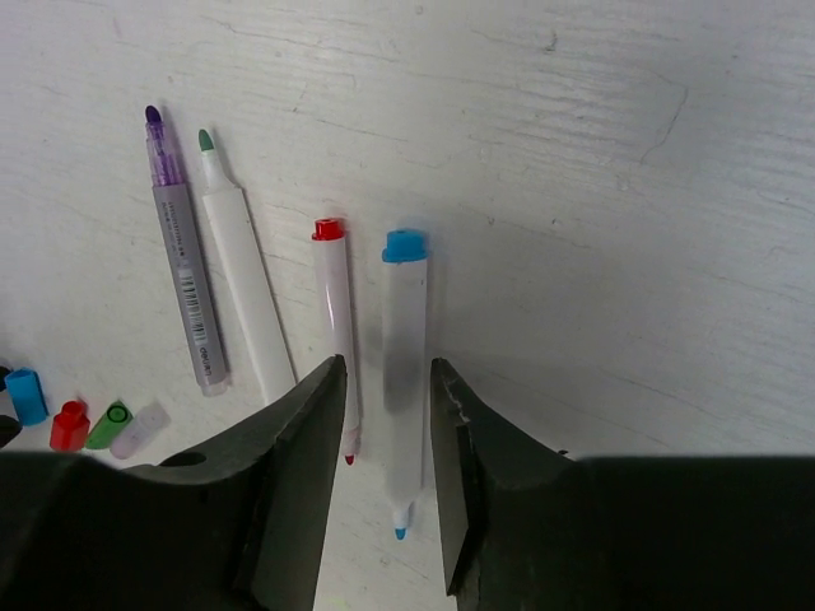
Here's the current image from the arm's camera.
the pen located at [171, 196] depth (from camera) = 169 millimetres
the blue cap located at [23, 388] depth (from camera) = 265 millimetres
the red cap located at [329, 228] depth (from camera) = 148 millimetres
the green cap located at [117, 416] depth (from camera) = 239 millimetres
the red cap located at [329, 228] left-right offset = Left 17 millimetres
